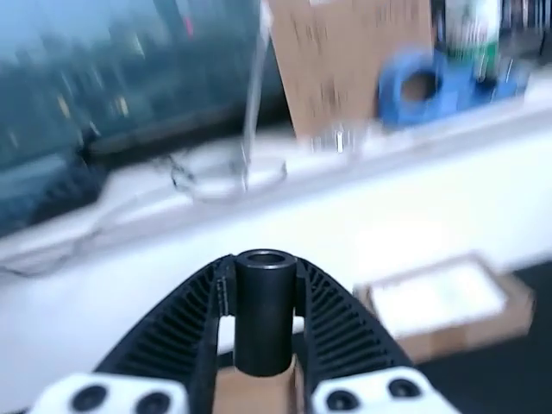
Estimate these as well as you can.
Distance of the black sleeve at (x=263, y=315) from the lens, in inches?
4.8 in.
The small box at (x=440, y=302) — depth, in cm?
53.2 cm.
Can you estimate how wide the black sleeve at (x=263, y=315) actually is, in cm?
1.9 cm.
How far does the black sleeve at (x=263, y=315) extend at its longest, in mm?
41 mm.
